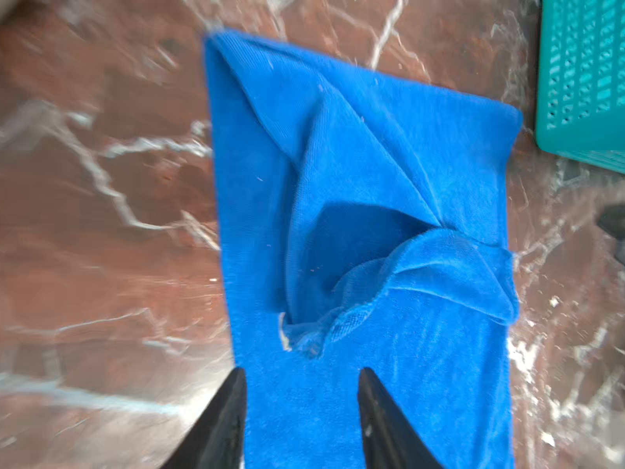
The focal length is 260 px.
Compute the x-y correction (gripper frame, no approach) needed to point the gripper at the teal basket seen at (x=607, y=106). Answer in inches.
10.5 inches to the right, 3.1 inches up
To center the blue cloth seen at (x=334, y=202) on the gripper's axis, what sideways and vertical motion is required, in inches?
0.9 inches to the right, 1.0 inches up
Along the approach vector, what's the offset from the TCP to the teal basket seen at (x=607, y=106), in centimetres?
about 18.4 centimetres
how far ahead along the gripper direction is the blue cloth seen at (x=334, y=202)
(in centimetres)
about 10.8 centimetres
